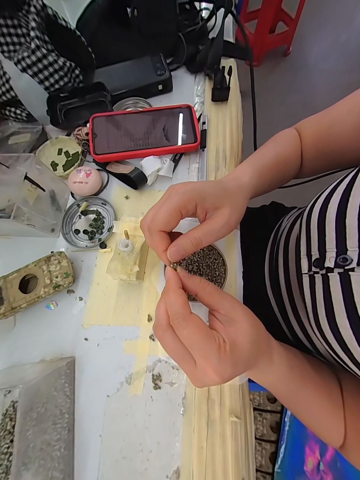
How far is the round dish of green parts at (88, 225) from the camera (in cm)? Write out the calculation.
Endpoints: (62, 220), (115, 220)
Actual size ≈ 8.0 cm
Apparent size = 115 - 62 = 53 px
Focal length ≈ 170 px
Distance from the camera = focal length × actual size / apparent size = 170 × 8.0 / 53 = 25.7 cm
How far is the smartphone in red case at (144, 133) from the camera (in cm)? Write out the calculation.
Endpoints: (89, 139), (199, 127)
Actual size ≈ 17.4 cm
Apparent size = √((199 - 89)² + (139 - 127)²) = 111 px
Distance from the camera = focal length × actual size / apparent size = 170 × 17.4 / 111 = 26.6 cm
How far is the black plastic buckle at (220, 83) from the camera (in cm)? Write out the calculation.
Endpoints: (223, 65), (219, 102)
Actual size ≈ 6.1 cm
Apparent size = √((223 - 219)² + (102 - 65)²) = 37 px
Distance from the camera = focal length × actual size / apparent size = 170 × 6.1 / 37 = 28.0 cm
